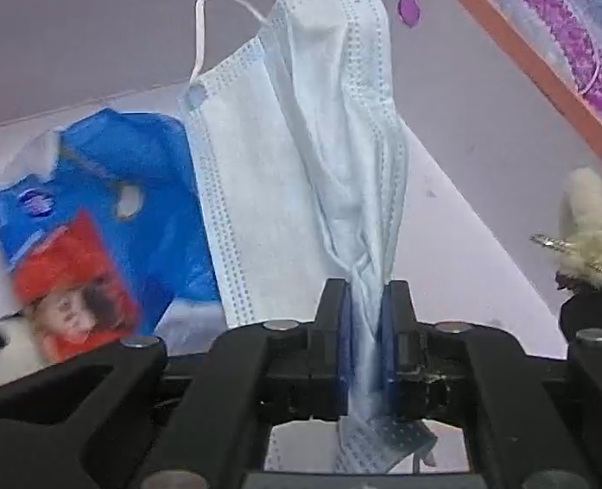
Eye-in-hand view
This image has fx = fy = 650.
Is the face mask at x=312, y=131 less than 0.084 m away from where the picture was taken?
Answer:
No.
Is the camera closer to the orange box at x=550, y=113 than to point x=358, y=427?
Answer:
No.
Depth to point x=541, y=256, please. Measure in m.
Answer:
~0.378 m.
At what distance from the camera does point x=332, y=210 appear? Measure in m.
Answer:
~0.169 m.
In terms of distance from the camera, by what margin does point x=511, y=313 exceed point x=579, y=476? Measure in m.
Answer:
~0.316 m.
What's the distance from my viewpoint to point x=239, y=440? Measure in m.
Answer:
~0.075 m.
